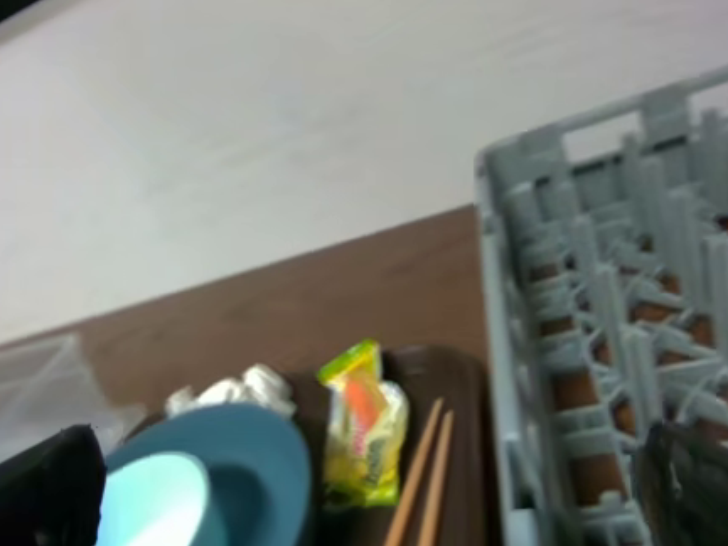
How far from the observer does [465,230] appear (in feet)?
1.855

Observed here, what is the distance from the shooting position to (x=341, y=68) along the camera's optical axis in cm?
55.8

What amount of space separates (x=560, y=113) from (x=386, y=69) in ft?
0.591

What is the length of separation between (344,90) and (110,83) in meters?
0.265

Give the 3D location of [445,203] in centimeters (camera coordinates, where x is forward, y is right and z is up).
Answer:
(61.4, 9.1, 7.9)

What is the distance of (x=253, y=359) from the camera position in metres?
0.511

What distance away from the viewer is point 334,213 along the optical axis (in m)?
0.641

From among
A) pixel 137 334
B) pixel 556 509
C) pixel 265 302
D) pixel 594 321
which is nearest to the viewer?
pixel 556 509

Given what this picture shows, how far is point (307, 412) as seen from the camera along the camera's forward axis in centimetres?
41.5

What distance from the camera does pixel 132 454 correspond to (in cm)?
37.8

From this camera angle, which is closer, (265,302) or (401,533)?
(401,533)

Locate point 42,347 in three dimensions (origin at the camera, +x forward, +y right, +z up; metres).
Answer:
(0.455, -0.270, -0.063)

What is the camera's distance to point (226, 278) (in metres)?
0.704

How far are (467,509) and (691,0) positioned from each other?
47.9cm

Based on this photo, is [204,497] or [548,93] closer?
[204,497]

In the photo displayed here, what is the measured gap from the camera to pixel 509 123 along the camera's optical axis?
1.838 feet

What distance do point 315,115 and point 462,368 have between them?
1.095ft

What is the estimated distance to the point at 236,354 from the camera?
530 millimetres

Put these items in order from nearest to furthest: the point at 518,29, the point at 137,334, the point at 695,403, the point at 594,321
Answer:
the point at 695,403 < the point at 594,321 < the point at 518,29 < the point at 137,334

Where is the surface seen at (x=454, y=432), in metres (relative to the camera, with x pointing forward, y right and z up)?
(0.342, 0.056, -0.099)

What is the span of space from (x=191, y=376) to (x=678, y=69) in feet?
1.798

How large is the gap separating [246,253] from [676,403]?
0.519 metres

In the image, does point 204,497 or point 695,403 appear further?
point 204,497
